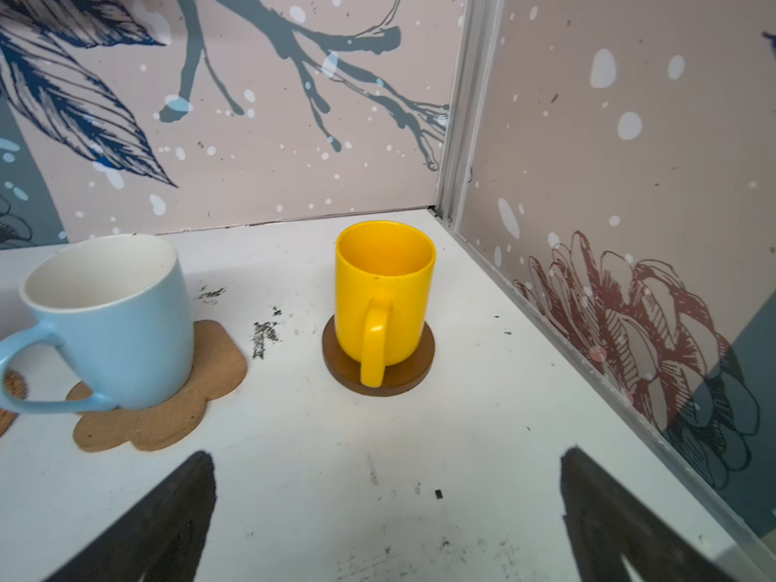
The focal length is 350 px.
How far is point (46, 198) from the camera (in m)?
0.441
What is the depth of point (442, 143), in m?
0.592
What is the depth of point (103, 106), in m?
0.421
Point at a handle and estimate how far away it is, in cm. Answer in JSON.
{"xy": [374, 333], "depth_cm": 23.1}
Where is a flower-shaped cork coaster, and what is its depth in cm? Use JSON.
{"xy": [153, 428], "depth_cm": 25.5}
